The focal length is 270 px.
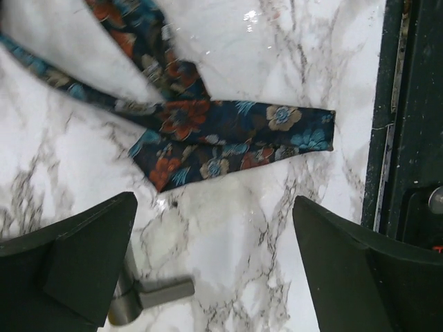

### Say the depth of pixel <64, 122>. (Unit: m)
Maybe 0.206 m.

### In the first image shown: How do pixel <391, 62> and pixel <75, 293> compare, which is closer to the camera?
Going with pixel <75, 293>.

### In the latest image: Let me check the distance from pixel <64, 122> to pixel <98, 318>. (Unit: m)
Straight line: 0.156 m.

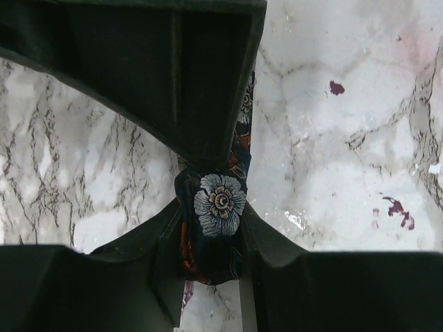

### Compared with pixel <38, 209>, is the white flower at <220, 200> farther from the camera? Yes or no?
No

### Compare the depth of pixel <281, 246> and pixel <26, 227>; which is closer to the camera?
Pixel <281, 246> is closer.

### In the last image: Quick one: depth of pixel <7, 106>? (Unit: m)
I'd say 0.152 m.

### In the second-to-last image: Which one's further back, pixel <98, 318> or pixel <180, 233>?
Pixel <180, 233> is deeper.

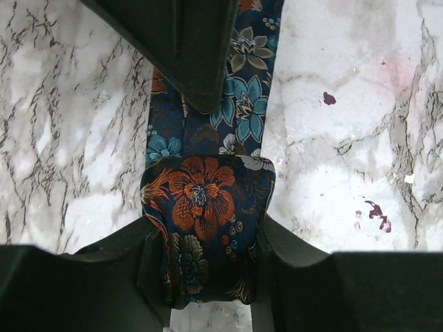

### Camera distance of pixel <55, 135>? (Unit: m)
Pixel <55, 135> sits about 0.151 m away.

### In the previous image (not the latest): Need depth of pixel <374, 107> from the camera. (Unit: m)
I'd estimate 0.160 m.

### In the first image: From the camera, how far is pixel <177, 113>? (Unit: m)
I'd say 0.186 m.

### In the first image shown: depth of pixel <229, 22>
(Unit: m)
Close to 0.202 m.

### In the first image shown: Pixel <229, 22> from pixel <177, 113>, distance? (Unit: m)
About 0.082 m apart.

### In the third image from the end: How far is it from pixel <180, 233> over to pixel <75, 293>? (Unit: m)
Estimated: 0.155 m.

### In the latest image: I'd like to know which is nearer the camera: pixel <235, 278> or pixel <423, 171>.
Pixel <235, 278> is nearer.

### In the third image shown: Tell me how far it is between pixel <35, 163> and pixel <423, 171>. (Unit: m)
I'd say 0.242 m.

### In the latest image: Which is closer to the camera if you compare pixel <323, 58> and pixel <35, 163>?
It's pixel <35, 163>.

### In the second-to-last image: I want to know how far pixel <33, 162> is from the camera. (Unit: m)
I'd estimate 0.152 m.

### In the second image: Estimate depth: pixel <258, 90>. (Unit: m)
I'd say 0.158 m.

